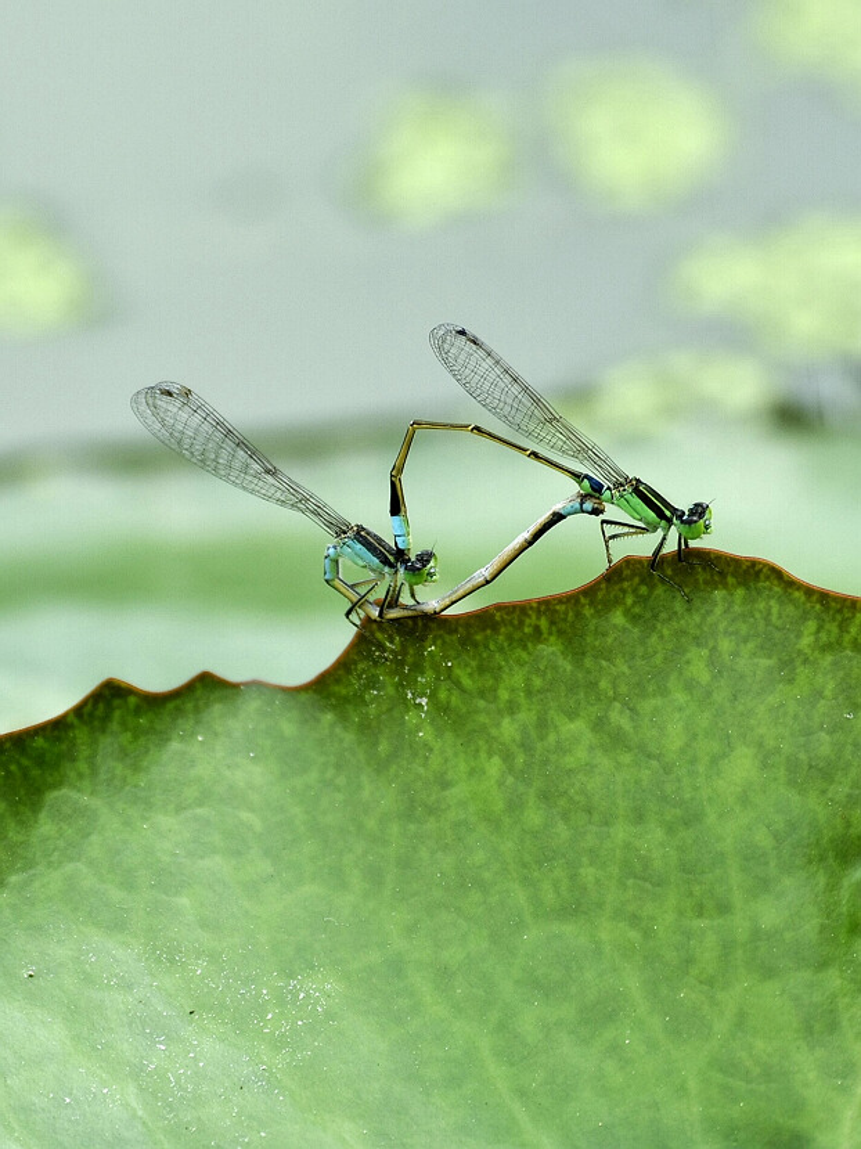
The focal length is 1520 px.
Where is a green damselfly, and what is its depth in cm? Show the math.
Location: (559, 440)
Endpoints: (432, 346), (692, 540)
Span in pixels = √((692 - 432)² + (540 - 346)²) = 324 px
Actual span ≈ 2.1 cm
Depth = focal length · actual span / span in pixels = 1520 · 2.1 / 324 = 9.9 cm
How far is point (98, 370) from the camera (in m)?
0.121
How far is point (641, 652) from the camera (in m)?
0.073
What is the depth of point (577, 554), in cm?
10.4
